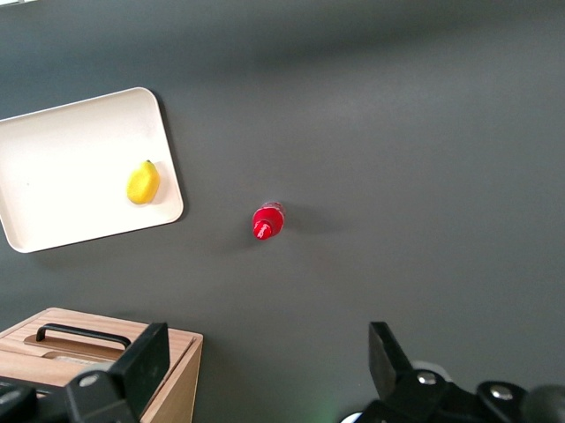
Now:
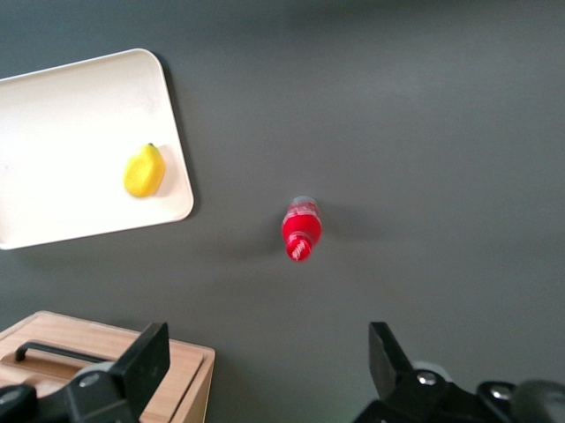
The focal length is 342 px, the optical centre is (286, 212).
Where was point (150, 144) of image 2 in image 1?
[148, 161]
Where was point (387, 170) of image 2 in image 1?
[337, 176]
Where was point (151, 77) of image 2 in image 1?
[148, 108]
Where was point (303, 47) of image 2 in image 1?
[266, 83]
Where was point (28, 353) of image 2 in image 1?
[47, 334]
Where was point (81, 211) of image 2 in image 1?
[90, 217]
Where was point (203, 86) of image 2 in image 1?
[189, 115]
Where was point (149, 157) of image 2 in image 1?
[147, 171]
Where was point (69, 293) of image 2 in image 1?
[77, 289]
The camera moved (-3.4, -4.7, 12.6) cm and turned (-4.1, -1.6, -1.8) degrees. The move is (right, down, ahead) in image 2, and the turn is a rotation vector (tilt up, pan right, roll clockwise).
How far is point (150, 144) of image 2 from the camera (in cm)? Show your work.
Match in image 1: (148, 161)
Lens distortion: small
Corrected for the turn = (148, 161) rotated by (4.1, 1.6, 1.8) degrees = (159, 132)
Disparity in y = 132 - 144 = -12 px
Pixels from centre = 132 - 212 = -80 px
Depth = (focal length * move down - pixels from centre * move ahead) / disparity = (342 * (-4.7) - (-80) * 12.6) / (-12) = (-1607.4 - (-1008)) / (-12) = -599.4 / (-12) = 49.9 cm
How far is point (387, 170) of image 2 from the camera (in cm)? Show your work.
Match in image 1: (337, 176)
Lens distortion: small
Corrected for the turn = (337, 176) rotated by (4.1, 1.6, 1.8) degrees = (349, 153)
Disparity in x = 349 - 387 = -38 px
Pixels from centre = 349 - 286 = 63 px
Depth = (focal length * move right - pixels from centre * move ahead) / disparity = (342 * (-3.4) - 63 * 12.6) / (-38) = (-1162.8 - 793.8) / (-38) = -1956.6 / (-38) = 51.5 cm
